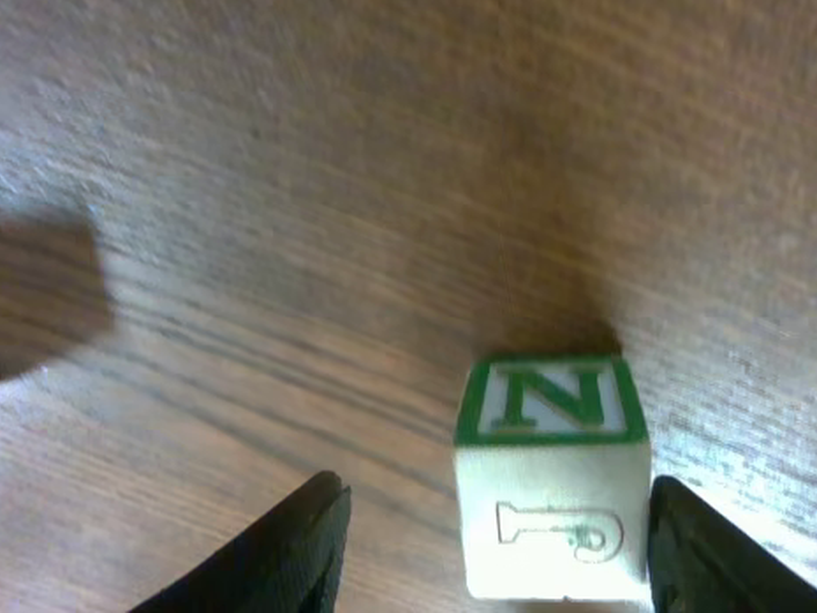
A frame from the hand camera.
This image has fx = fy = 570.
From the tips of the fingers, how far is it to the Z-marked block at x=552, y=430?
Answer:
1.7 cm
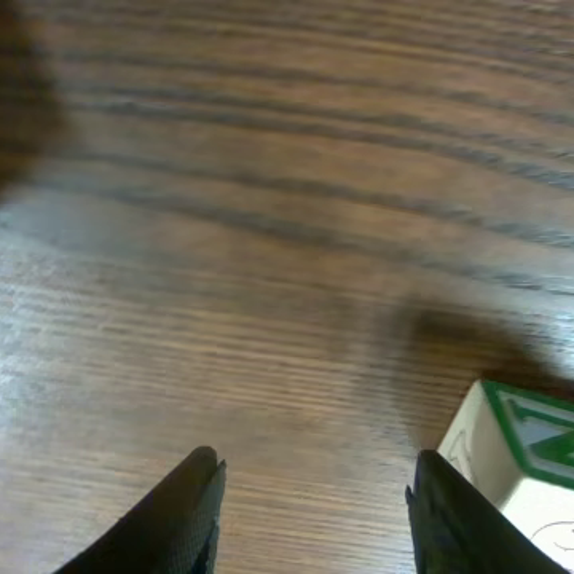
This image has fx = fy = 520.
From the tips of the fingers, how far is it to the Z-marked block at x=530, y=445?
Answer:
4.1 cm
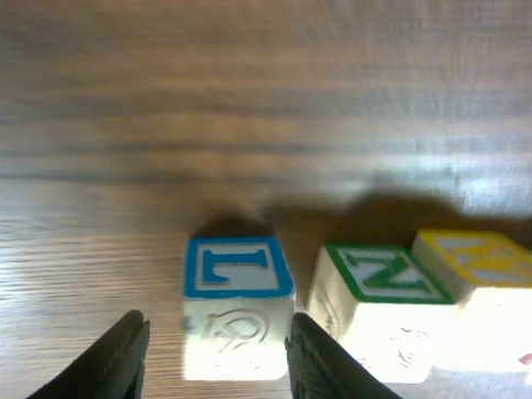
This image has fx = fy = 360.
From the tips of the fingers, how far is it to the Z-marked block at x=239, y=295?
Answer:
1.2 cm
